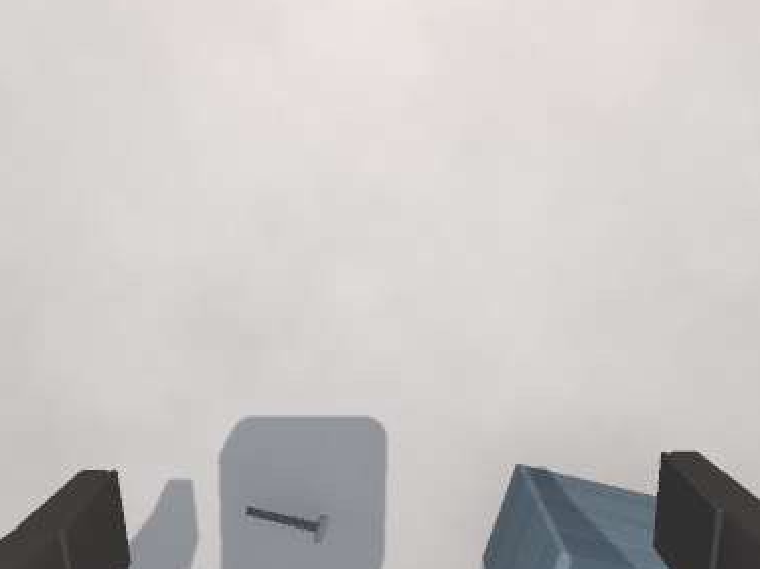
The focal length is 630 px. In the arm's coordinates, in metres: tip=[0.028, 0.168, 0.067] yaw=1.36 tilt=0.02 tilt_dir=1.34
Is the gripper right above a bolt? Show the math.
Bolt: at (292, 521)
Going straight down, the gripper lands at: (378, 353)
Offset right in the picture ≈ -0.033 m
Offset up in the picture ≈ -0.061 m
Picture right, in the arm's axes = (cos(yaw), sin(yaw)) = (cos(1.36), sin(1.36)) = (0.209, 0.978)
Picture up, in the arm's axes = (-sin(yaw), cos(yaw)) = (-0.978, 0.209)
Move = offset right × picture right + offset up × picture up = -0.033 × (0.209, 0.978) + (-0.061) × (-0.978, 0.209) = (0.053, -0.045) m
New position = tip + move = (0.028, 0.168) + (0.053, -0.045) = (0.081, 0.123) m
Distance to move = √(0.053² + (-0.045)²) = 0.070 m
Lined up (within 0.02 m)? 0.070 ≥ 0.02, so no
